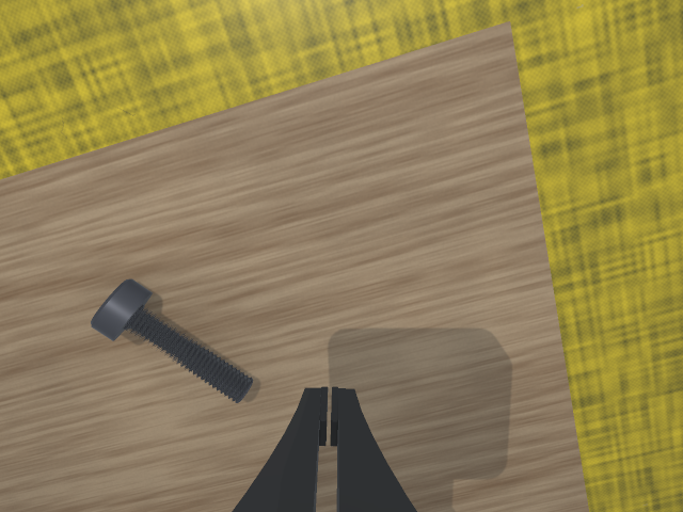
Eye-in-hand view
Is the gap between the camera and pixel 371,306 smaller than 24 cm? Yes
the bolt at 190,354 vs pixel 497,508, which is further away Ranking the bolt at 190,354 and pixel 497,508 by depth, the farther comes out as pixel 497,508.
How far away does pixel 307,254 sit from the point where this was shot? Pixel 307,254 sits 15.6 cm from the camera.
How far is pixel 371,306 away from the bolt at 190,354? From pixel 371,306 to the bolt at 190,354 it is 6.2 cm.
Distance of pixel 75,184 from the lens? Seen from the camera, pixel 75,184 lies at a depth of 14.8 cm.
Let me check the distance from pixel 592,340 to pixel 75,184. The real-world distance between pixel 592,340 and pixel 75,184 is approximately 18.2 cm.
